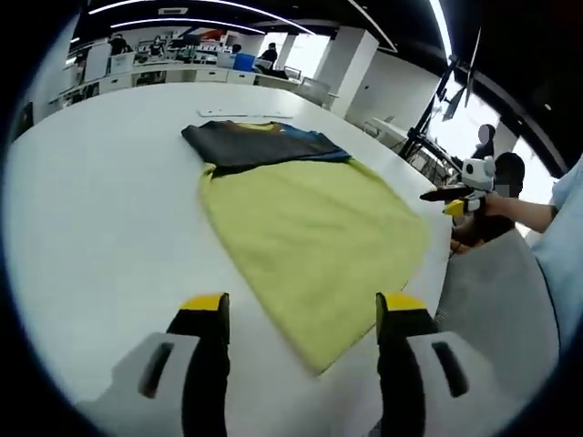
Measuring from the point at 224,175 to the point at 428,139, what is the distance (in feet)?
3.060

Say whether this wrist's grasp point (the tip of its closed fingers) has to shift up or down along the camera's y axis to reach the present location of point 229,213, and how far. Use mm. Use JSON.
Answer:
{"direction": "up", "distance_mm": 52}

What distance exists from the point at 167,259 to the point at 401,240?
11.94 inches

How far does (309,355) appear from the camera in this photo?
0.119 meters

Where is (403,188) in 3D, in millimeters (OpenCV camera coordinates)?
(271, -71, 453)

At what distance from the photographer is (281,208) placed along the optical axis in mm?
226

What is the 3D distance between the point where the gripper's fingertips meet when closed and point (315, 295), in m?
0.044

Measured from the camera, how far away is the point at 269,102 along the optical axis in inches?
25.32

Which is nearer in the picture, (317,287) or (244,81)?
(317,287)

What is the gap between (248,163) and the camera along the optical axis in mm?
262

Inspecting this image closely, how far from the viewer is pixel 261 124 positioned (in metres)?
0.421

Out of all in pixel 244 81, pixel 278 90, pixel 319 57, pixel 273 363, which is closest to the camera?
pixel 273 363

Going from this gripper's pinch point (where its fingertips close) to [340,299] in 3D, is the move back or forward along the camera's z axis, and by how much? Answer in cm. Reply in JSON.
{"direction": "forward", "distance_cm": 4.0}

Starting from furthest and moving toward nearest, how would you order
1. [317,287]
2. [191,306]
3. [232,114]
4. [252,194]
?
[232,114] → [252,194] → [317,287] → [191,306]

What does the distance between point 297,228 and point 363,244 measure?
0.291ft

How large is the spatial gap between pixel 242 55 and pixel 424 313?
2.829m

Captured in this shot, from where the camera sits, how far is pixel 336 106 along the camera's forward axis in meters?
3.821

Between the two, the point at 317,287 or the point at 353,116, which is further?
the point at 353,116

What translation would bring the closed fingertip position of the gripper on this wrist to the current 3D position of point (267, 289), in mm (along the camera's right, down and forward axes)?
(-25, 12, 24)

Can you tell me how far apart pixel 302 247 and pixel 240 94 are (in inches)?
28.83

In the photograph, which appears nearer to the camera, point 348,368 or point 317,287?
point 348,368

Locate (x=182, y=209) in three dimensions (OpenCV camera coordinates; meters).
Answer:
(-0.123, -0.005, 0.175)

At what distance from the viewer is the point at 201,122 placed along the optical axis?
0.343 m

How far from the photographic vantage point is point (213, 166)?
0.225 metres

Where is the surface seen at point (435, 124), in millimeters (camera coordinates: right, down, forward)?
(743, -496, 773)

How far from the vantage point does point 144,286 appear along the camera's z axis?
107 millimetres

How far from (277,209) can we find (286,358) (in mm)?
157
